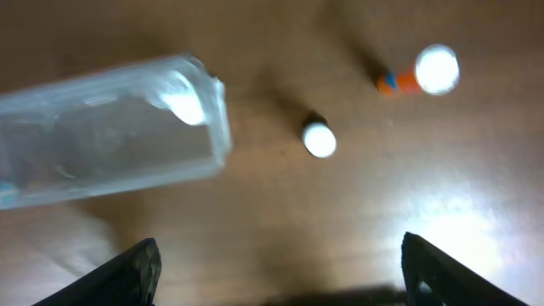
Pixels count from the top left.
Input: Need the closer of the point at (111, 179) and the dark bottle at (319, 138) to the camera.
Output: the dark bottle at (319, 138)
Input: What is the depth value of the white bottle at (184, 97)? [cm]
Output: 29.0 cm
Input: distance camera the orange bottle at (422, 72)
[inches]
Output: 9.4 in
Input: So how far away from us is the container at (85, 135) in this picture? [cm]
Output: 42.8 cm
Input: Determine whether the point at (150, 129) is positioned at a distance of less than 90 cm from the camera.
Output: yes
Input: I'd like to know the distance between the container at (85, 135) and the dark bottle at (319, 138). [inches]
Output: 14.6 in
